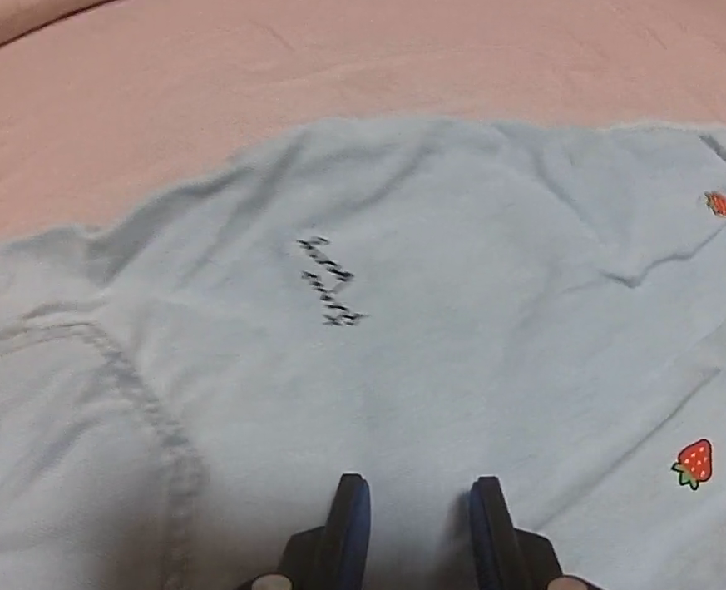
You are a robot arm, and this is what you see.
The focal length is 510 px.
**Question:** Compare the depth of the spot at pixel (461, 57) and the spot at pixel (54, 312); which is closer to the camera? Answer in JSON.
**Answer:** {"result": "spot at pixel (54, 312)"}

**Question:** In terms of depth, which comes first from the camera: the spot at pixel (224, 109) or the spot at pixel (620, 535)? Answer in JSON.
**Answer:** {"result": "spot at pixel (620, 535)"}

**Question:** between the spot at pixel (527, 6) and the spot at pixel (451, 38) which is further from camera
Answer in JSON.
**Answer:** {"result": "spot at pixel (527, 6)"}

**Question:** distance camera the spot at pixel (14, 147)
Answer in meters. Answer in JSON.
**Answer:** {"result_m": 0.214}

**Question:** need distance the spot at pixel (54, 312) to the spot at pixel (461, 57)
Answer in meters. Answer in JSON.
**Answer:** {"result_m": 0.245}

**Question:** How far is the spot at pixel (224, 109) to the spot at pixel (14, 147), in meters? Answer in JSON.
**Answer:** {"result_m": 0.119}

